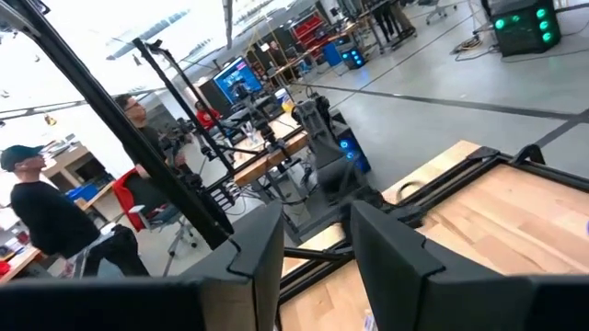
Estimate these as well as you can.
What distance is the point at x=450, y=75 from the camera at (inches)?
143.4 in
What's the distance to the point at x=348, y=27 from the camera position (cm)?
584.3 cm
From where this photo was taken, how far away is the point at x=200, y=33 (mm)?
4773 mm
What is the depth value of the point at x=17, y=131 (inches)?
164.9 in
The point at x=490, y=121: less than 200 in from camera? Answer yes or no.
yes
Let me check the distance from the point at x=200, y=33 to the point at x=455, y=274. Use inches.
212.0 in
